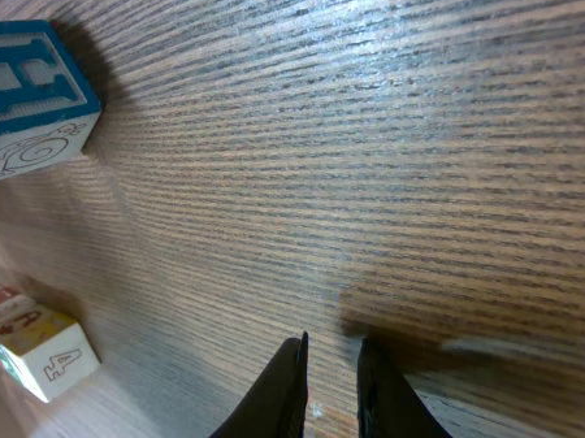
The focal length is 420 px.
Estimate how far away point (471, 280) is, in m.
0.074
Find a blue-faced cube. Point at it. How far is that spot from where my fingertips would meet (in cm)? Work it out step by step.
Where the fingertips would meet: at (333, 357), depth ≈ 9.5 cm
Blue-faced cube: at (9, 102), depth ≈ 10.3 cm
Ahead = object depth - fingertip depth = 10.3 - 9.5 = 0.8 cm
Right of the fingertips ≈ -8.0 cm
Down from the fingertips ≈ -6.0 cm
Distance = sqrt(ahead^2 + right^2 + down^2) = sqrt(0.8^2 + (-8.0)^2 + (-6.0)^2) = 10.0 cm
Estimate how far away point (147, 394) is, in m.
0.201
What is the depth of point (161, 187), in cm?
11.8
